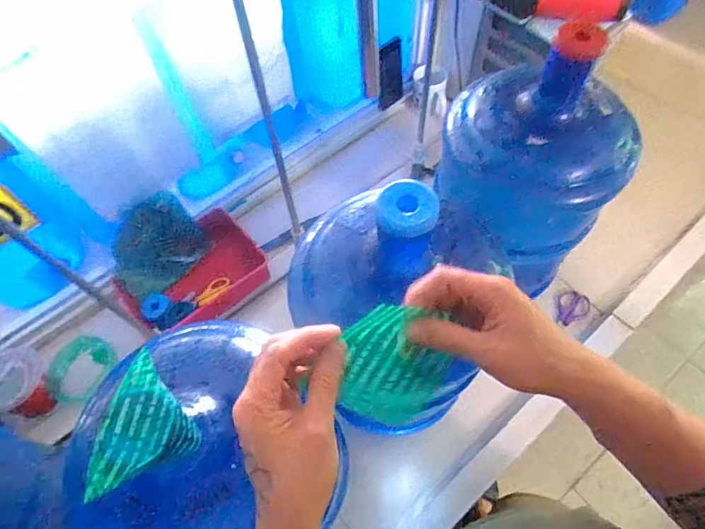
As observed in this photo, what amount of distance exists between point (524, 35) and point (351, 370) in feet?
2.63

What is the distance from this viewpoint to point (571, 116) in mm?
533

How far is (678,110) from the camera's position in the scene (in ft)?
4.94

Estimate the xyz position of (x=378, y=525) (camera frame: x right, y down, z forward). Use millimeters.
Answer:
(40, 404, 667)

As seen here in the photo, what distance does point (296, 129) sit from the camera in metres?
1.00

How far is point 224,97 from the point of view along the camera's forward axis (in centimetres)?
75.2

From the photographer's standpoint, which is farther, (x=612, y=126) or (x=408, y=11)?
(x=408, y=11)

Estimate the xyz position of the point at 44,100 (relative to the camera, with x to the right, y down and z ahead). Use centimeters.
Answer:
(-45.3, -24.1, 63.5)

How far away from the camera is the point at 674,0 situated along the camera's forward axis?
1.23 m

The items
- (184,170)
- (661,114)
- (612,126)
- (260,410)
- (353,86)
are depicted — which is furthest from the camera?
(661,114)

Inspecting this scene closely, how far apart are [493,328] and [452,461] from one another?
0.49m

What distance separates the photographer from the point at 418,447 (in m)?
0.70

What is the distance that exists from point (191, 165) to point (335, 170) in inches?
13.88

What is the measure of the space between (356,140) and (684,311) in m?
1.40

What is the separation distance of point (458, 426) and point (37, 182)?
837 mm

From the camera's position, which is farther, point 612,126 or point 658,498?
point 612,126

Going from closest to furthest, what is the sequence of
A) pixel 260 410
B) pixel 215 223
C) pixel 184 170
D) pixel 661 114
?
pixel 260 410
pixel 184 170
pixel 215 223
pixel 661 114

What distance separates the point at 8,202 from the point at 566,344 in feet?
2.61

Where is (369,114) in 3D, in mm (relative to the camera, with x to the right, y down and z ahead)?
(41, -373, 1074)

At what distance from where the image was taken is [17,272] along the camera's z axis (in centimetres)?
83.5

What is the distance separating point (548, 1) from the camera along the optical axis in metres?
0.78

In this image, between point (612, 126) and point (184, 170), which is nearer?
point (612, 126)

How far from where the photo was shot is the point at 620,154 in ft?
1.78
